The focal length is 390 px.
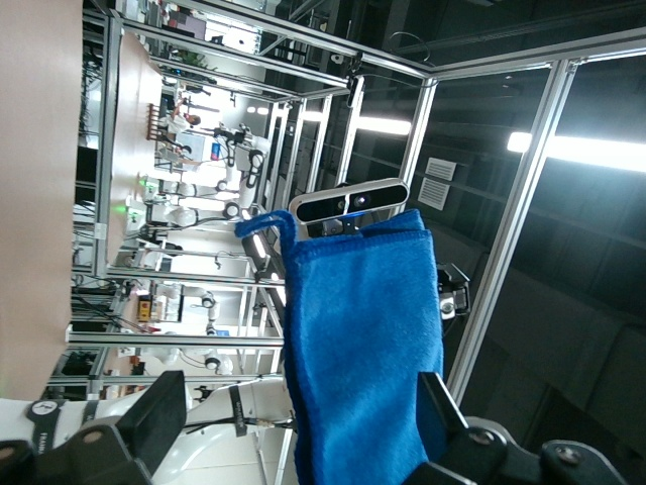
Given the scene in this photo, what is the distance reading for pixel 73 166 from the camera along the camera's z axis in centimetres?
118.1

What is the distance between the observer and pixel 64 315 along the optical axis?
126.5cm

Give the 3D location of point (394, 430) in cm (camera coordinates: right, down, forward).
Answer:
(3.4, 9.2, 19.5)

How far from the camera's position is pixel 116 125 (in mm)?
1797

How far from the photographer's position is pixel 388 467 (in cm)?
19.1

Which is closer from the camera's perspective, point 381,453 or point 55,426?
point 381,453

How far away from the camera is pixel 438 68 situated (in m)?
1.369

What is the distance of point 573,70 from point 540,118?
0.120 m

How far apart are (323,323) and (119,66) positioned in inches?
76.62

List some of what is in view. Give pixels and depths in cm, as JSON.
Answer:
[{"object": "towel", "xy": [363, 334], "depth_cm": 19.6}]

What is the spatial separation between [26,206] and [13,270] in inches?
5.66

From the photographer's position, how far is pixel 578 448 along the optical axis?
0.325ft

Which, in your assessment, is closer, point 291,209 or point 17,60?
point 291,209

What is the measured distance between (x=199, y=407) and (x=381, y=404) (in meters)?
0.741

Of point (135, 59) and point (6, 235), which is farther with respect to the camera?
point (135, 59)

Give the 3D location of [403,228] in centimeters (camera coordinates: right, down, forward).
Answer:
(4.2, -1.0, 21.5)

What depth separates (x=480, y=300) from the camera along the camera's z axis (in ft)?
3.571

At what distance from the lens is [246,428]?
0.813 m
